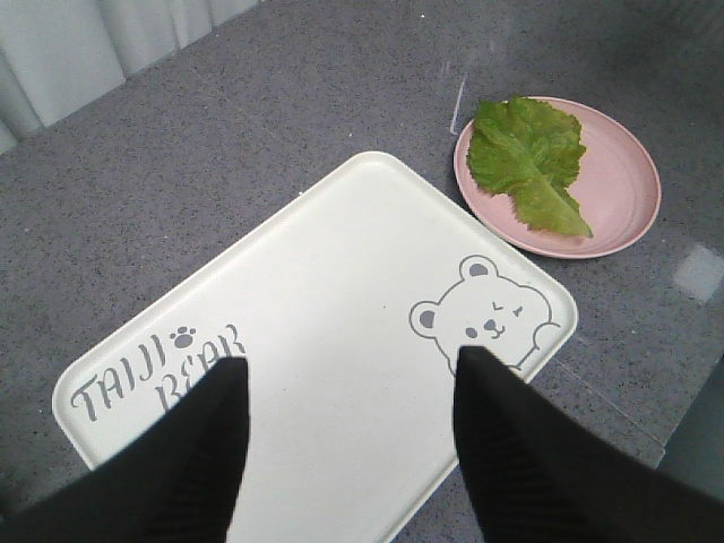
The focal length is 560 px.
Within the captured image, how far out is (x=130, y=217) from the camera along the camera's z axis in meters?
0.54

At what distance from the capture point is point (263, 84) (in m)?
0.64

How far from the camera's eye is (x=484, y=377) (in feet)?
0.33

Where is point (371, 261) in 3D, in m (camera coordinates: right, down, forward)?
(0.023, 0.015, 0.514)

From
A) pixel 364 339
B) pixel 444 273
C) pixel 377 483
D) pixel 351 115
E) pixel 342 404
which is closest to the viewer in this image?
pixel 377 483

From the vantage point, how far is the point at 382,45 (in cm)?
67.9

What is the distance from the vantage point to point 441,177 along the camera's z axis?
573 mm

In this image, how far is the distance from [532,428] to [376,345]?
393 mm

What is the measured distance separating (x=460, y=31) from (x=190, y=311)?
1.555 ft

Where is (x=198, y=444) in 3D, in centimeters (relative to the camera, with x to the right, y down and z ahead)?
(-2.2, 2.9, 8.3)

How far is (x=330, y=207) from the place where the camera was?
1.782ft

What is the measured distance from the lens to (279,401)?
1.469ft

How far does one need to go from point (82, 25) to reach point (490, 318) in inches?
18.78

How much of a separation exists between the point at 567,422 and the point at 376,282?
418 millimetres

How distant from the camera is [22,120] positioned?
0.58 metres

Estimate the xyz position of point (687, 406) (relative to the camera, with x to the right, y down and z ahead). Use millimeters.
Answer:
(276, 130, 454)

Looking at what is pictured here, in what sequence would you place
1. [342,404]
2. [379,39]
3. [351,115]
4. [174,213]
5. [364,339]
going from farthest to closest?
[379,39] > [351,115] > [174,213] > [364,339] > [342,404]

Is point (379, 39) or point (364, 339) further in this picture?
point (379, 39)

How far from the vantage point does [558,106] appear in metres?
0.61

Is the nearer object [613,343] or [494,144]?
[613,343]

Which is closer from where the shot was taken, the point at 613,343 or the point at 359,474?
the point at 359,474

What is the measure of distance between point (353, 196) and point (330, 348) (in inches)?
6.26

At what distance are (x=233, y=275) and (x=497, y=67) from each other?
15.70 inches
